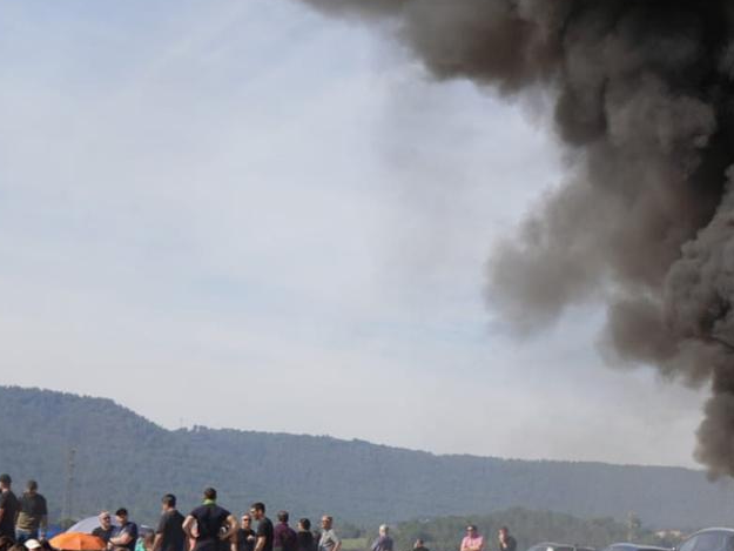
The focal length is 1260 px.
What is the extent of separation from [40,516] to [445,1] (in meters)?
11.6

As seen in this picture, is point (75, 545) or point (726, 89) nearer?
point (726, 89)

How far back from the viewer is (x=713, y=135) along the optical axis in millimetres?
18184

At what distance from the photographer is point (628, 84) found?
1867cm

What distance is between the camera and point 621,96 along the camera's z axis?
1881cm

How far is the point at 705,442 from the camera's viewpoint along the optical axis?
1710 centimetres

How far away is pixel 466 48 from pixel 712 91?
453cm

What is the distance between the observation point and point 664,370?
1947 centimetres

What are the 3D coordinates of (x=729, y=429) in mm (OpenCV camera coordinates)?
(4901, 2081, 16643)

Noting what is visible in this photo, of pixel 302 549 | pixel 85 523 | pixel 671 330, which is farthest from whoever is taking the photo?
pixel 85 523

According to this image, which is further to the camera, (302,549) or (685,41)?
(302,549)

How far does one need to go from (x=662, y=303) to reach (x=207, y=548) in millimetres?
8522

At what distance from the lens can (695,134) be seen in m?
18.0

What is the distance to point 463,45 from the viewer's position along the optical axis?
2096 cm

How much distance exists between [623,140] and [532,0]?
2.76 meters

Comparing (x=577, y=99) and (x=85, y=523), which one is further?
(x=85, y=523)

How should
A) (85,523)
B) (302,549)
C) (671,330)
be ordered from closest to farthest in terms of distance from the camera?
(671,330) < (302,549) < (85,523)

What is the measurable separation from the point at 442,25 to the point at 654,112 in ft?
14.3

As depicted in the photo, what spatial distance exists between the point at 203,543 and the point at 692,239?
937cm

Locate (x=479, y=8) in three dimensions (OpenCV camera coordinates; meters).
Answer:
(1.86, -4.38, 20.61)

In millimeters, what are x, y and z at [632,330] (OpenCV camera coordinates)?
(4354, 905, 20353)

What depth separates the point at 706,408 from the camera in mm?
17177

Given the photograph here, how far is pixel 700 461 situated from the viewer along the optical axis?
688 inches
